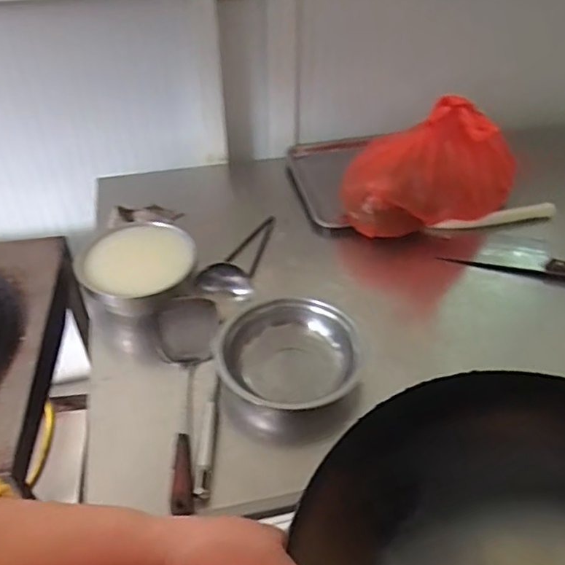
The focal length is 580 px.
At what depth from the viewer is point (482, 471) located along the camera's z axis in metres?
0.439

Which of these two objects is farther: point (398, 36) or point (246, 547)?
point (398, 36)

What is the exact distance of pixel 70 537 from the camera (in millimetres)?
343

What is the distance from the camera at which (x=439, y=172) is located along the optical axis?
924 millimetres

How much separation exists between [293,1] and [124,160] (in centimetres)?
54.0

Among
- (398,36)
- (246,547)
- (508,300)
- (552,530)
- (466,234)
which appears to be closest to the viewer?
(246,547)

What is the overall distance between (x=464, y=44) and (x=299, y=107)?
36.1 cm

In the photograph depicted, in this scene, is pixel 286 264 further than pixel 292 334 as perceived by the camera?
Yes

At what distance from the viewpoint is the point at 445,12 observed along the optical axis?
1.145 meters

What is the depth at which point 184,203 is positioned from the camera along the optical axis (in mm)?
1091

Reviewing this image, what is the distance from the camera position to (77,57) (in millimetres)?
1105

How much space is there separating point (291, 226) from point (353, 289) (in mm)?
174

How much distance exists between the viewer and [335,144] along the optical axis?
120.8 cm

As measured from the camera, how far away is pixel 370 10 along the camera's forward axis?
3.659ft

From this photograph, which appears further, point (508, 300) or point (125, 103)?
point (125, 103)

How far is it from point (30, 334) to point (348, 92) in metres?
0.784

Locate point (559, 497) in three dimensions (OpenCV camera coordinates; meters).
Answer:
(0.207, 0.160, 0.427)

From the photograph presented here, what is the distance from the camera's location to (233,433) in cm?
75.5

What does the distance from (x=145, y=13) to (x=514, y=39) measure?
29.28 inches

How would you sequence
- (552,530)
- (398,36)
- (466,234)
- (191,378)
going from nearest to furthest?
1. (552,530)
2. (191,378)
3. (466,234)
4. (398,36)

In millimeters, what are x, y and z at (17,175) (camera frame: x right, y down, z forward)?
(-608, -246, 1342)

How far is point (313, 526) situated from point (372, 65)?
3.339 ft

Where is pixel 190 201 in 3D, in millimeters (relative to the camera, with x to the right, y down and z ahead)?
(-172, -152, 1091)
